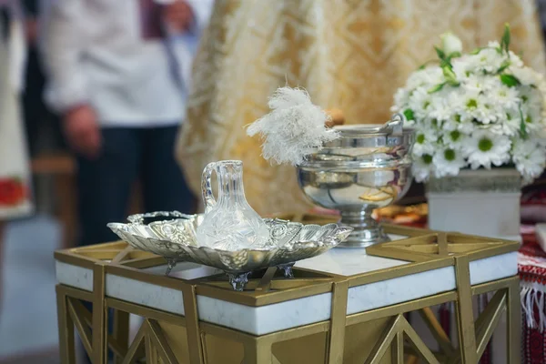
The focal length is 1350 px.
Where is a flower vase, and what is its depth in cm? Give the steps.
Position in the image: (477, 203)
Opposite edges: (429, 202), (519, 204)
Size in pixels = sqrt((519 - 429)^2 + (204 - 202)^2) = 90 px
Physical size: about 14.7 cm
Depth = focal length * physical size / size in pixels = 1350 * 14.7 / 90 = 220.5 cm
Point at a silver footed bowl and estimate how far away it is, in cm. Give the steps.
Position in the image: (229, 262)
Opposite edges: (111, 229), (342, 240)
Size in pixels = sqrt((342 - 111)^2 + (240 - 229)^2) = 231 px
Physical size: about 30.6 cm
Depth = focal length * physical size / size in pixels = 1350 * 30.6 / 231 = 178.8 cm
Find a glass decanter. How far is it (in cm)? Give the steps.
Position in the image: (229, 211)
Opposite edges: (217, 162), (238, 248)
Size in pixels = sqrt((238 - 217)^2 + (248 - 162)^2) = 89 px
Physical size: about 12.1 cm
Depth = focal length * physical size / size in pixels = 1350 * 12.1 / 89 = 183.5 cm
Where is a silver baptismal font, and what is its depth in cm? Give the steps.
Position in the image: (360, 176)
Opposite edges: (339, 246), (399, 115)
Size in pixels = sqrt((399 - 339)^2 + (246 - 115)^2) = 144 px
Physical size: about 21.5 cm
Depth = focal length * physical size / size in pixels = 1350 * 21.5 / 144 = 201.6 cm
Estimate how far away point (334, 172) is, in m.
2.02
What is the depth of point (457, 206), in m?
2.21
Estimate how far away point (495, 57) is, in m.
2.18
